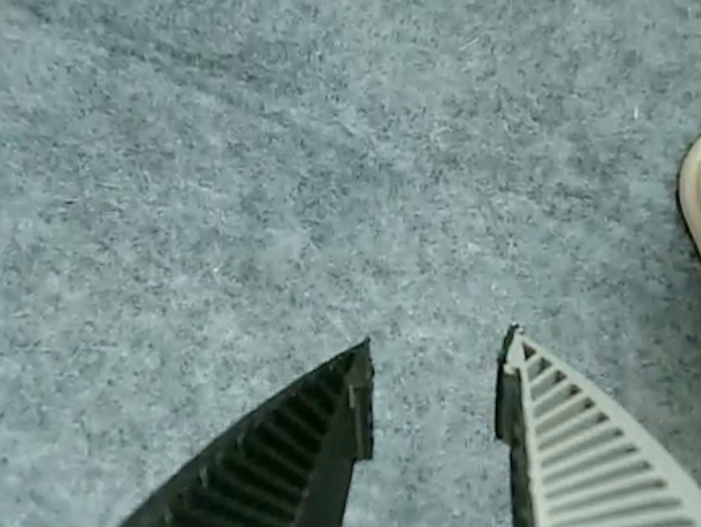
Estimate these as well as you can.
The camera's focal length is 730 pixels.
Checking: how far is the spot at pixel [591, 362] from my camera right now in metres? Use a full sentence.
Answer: From the viewpoint of this photo, the spot at pixel [591, 362] is 0.170 m away.
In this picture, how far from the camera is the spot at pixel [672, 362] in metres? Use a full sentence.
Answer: The distance from the camera to the spot at pixel [672, 362] is 0.169 m.
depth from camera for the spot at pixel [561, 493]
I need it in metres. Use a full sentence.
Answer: The spot at pixel [561, 493] has a depth from the camera of 0.084 m.
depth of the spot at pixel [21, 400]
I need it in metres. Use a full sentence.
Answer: The distance from the camera to the spot at pixel [21, 400] comes out to 0.181 m.
